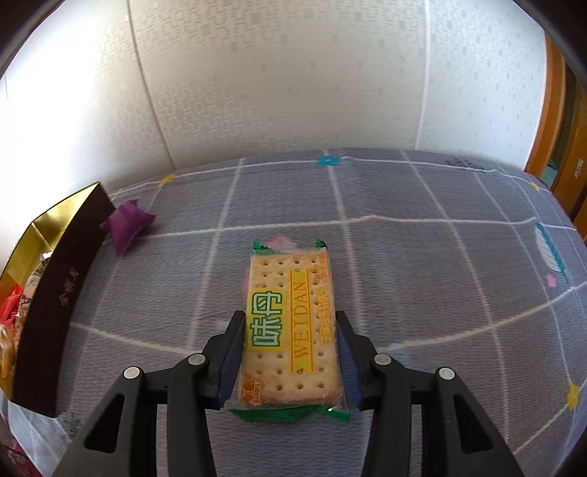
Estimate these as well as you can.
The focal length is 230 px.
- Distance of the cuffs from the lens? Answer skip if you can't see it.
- skip
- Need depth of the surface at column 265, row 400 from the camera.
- Approximately 86 mm.
